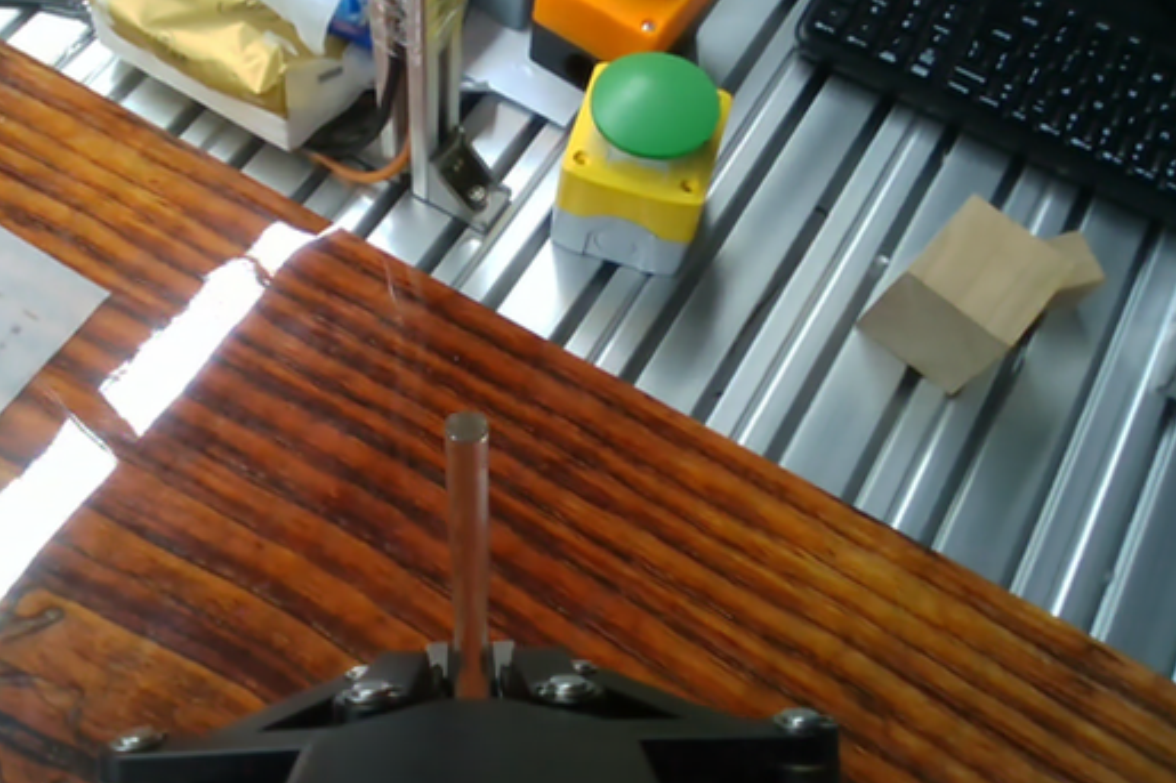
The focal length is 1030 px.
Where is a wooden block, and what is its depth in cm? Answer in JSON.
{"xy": [976, 293], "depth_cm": 47.8}
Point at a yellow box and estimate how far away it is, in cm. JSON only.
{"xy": [649, 144], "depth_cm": 47.1}
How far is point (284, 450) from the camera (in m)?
0.487
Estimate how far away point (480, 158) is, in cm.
54.4
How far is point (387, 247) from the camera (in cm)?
53.9
